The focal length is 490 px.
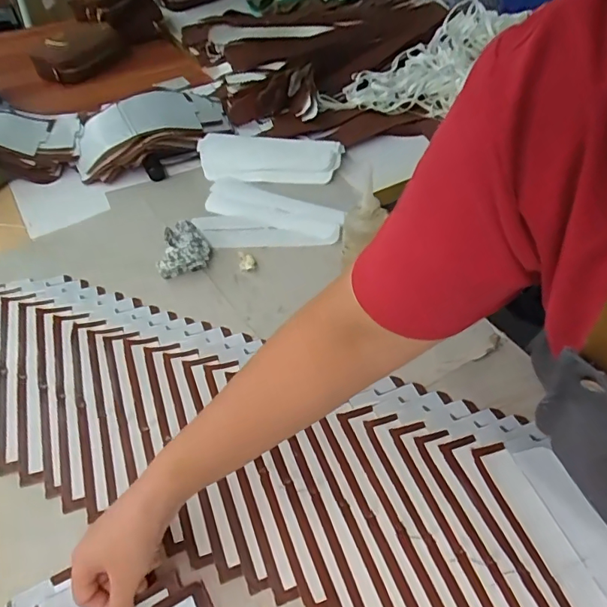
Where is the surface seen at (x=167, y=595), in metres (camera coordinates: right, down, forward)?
(-0.113, 0.243, 0.408)

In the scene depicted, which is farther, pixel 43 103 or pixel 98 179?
pixel 43 103

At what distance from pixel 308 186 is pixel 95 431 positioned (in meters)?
0.489

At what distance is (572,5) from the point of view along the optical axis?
0.183m

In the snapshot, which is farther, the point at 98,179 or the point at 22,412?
the point at 98,179

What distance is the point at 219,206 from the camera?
775 millimetres

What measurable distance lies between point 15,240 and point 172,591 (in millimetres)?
577

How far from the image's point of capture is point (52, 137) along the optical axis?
33.24 inches

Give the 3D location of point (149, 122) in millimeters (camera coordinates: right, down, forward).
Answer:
(-262, -308, 832)

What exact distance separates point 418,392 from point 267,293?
0.235 metres

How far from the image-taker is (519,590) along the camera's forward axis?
40.3cm

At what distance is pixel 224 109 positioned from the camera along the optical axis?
945mm

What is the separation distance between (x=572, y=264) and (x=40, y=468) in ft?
1.637

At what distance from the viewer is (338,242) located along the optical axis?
69.5cm

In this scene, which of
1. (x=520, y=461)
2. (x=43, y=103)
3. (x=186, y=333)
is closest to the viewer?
(x=520, y=461)

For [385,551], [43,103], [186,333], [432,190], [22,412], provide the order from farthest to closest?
[43,103] > [186,333] > [22,412] > [385,551] > [432,190]

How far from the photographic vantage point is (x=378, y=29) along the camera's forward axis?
1038 millimetres

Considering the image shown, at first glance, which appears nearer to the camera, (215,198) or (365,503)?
(365,503)

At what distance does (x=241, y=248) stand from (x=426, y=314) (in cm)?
42.0

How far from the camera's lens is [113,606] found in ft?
1.264

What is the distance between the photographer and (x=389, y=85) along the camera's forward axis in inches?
36.47

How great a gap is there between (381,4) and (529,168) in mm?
1118

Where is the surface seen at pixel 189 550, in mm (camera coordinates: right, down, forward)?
(-101, 218, 434)
